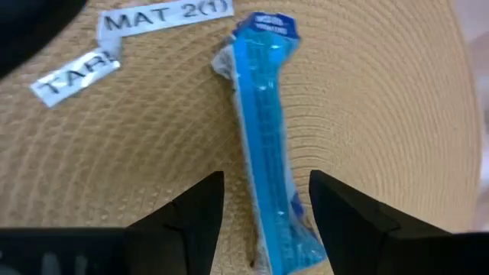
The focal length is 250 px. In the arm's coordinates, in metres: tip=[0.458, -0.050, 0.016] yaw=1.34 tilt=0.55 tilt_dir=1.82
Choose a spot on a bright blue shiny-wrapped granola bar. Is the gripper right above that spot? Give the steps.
Bright blue shiny-wrapped granola bar: pixel (266, 131)
Spot straight below the gripper: (269, 183)
Error right in the image ≈ -0.008 m
Error up in the image ≈ 0.024 m
Image right, in the arm's axes = (cos(yaw), sin(yaw)) = (cos(1.34), sin(1.34)) = (0.229, 0.973)
Image up, in the arm's axes = (-sin(yaw), cos(yaw)) = (-0.973, 0.229)
Move = error right × image right + error up × image up = -0.008 × (0.229, 0.973) + 0.024 × (-0.973, 0.229) = (-0.025, -0.002) m
New position = tip + move = (0.458, -0.050) + (-0.025, -0.002) = (0.433, -0.052) m
Distance to move = √((-0.025)² + (-0.002)²) = 0.025 m
Lined up (within 0.02 m)? 0.025 ≥ 0.02, so no
